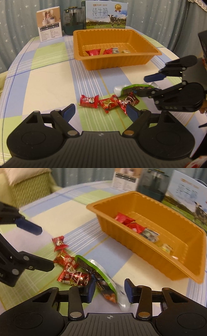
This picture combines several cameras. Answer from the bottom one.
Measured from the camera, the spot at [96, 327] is 2 inches away.
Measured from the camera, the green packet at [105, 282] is 6 inches away.
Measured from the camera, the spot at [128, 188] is 20 inches away.
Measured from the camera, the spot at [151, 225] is 13 inches away.
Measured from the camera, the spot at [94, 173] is 32 inches away.
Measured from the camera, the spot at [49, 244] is 9 inches away.
